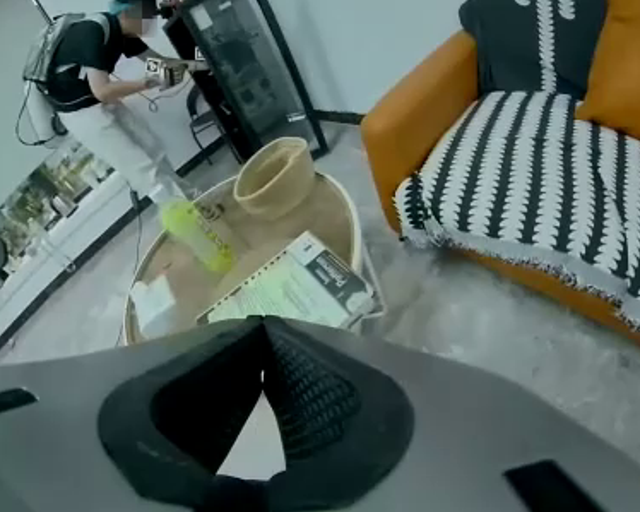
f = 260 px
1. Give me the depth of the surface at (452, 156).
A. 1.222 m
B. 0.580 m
B
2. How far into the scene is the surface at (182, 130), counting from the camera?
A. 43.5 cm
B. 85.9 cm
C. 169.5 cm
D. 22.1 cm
C
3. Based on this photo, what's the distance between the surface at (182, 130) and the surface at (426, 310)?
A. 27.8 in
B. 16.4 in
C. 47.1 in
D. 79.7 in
D
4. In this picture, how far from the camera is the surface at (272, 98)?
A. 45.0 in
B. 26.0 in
A
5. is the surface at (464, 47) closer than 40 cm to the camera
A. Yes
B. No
B
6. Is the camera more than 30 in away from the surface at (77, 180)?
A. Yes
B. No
A
